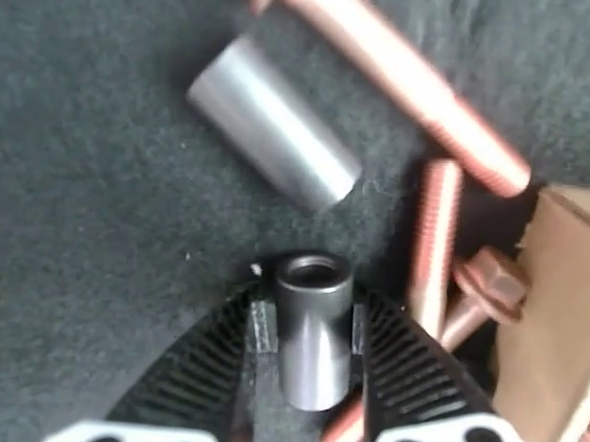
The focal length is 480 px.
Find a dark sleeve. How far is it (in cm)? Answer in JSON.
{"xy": [310, 357], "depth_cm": 11.7}
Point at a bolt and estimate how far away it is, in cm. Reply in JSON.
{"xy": [391, 68], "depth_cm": 10.9}
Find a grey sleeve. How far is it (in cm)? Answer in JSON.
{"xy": [273, 137], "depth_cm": 10.3}
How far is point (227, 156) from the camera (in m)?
0.117
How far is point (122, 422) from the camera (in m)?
0.082
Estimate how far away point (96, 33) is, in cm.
10.3
